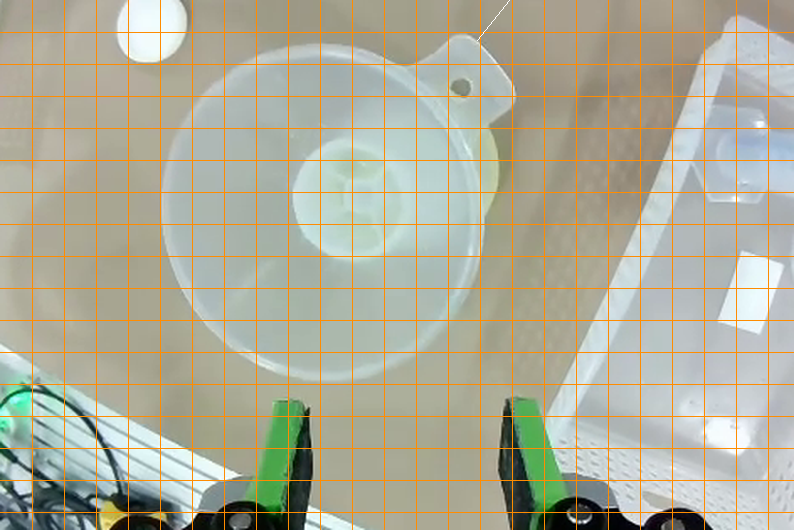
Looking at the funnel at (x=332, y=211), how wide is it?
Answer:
~10 centimetres
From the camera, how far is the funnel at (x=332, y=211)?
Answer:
~23 centimetres
